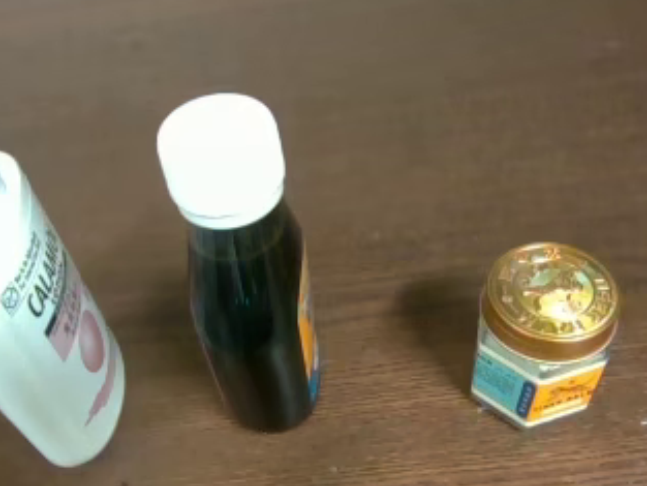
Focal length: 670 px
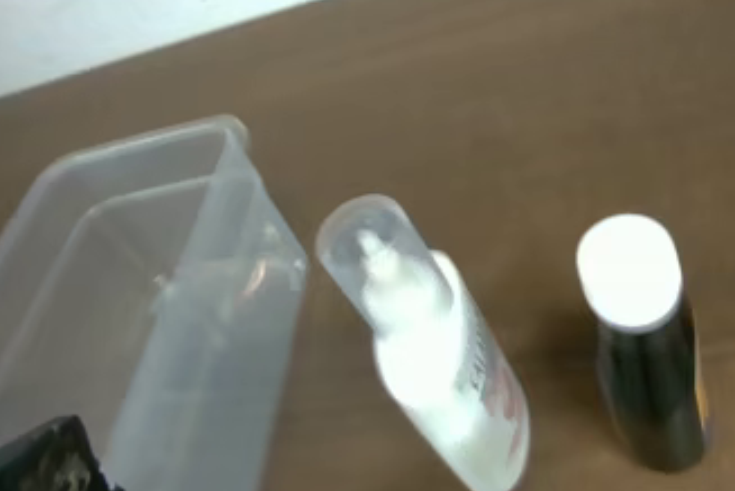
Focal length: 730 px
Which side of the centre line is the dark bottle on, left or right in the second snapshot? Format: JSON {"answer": "right"}
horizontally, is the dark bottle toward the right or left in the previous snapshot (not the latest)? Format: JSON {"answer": "left"}
